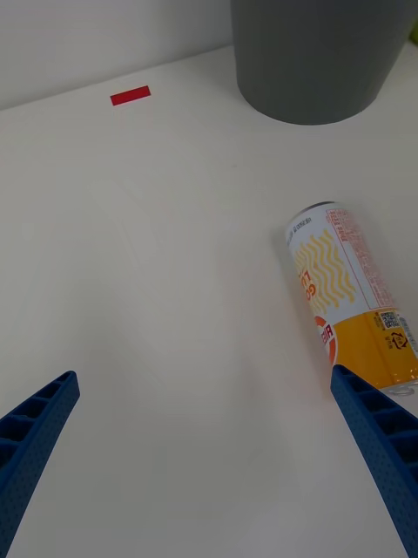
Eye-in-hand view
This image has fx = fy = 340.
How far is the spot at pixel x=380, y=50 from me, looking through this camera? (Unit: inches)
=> It's about 11.3 in away.
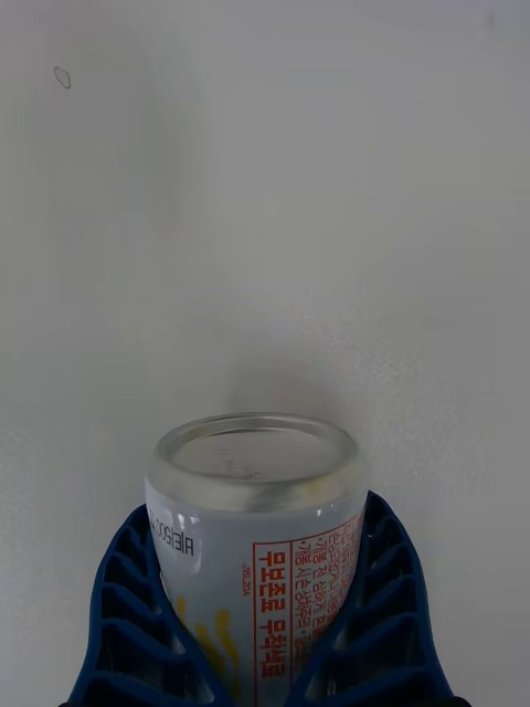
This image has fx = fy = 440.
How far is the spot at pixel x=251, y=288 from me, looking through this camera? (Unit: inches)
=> It's about 5.2 in away.
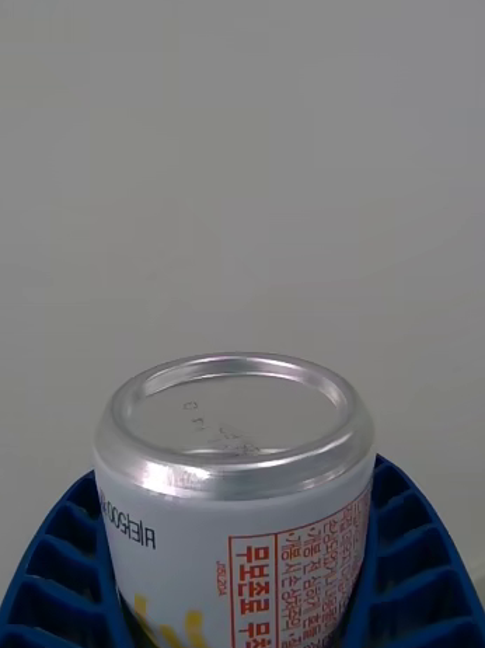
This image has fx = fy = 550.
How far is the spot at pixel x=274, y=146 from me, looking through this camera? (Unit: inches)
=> It's about 9.6 in away.
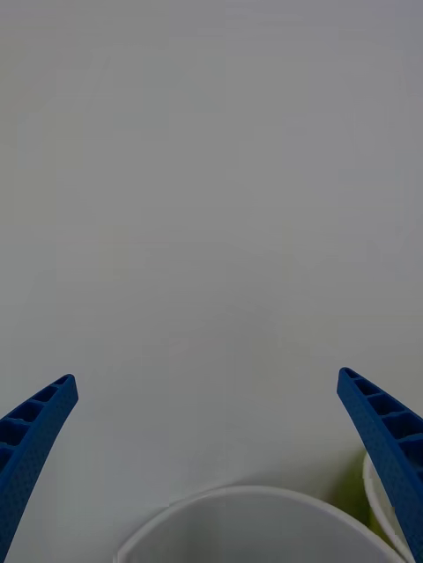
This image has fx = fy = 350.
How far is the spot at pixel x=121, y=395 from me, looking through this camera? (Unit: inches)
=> It's about 8.8 in away.
